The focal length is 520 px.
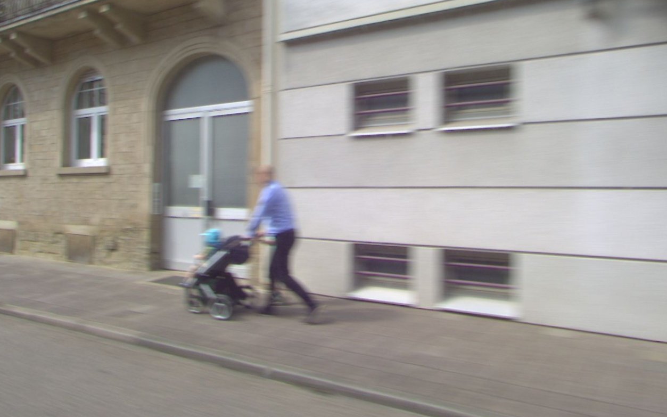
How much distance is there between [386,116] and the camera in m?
6.85

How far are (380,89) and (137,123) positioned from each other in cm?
490

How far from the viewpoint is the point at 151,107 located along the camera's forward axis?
9.30 m

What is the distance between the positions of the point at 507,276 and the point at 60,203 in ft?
29.5

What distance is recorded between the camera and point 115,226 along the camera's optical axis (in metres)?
9.80

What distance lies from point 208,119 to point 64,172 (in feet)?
12.8

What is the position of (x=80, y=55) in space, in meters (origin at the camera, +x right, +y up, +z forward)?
(-5.04, 2.94, 10.44)

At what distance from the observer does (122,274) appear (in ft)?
30.3

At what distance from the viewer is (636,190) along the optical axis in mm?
5142

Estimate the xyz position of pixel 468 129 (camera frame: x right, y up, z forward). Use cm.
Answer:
(163, 92, 620)

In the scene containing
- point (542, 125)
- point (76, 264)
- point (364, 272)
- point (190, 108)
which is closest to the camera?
point (542, 125)

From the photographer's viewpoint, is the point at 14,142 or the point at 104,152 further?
the point at 14,142

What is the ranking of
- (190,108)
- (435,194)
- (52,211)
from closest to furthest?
(435,194), (190,108), (52,211)

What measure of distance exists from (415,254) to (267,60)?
350cm

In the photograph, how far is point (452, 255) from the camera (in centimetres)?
640

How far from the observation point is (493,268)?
237 inches

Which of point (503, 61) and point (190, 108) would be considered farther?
point (190, 108)

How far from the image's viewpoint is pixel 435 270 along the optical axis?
6331mm

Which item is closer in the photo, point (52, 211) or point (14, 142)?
point (52, 211)

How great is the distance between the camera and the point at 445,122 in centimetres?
637

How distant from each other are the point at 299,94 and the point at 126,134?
3981 mm

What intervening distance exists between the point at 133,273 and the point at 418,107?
583cm

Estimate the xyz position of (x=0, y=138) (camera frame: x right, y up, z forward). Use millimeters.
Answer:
(-7951, 1628, 12635)
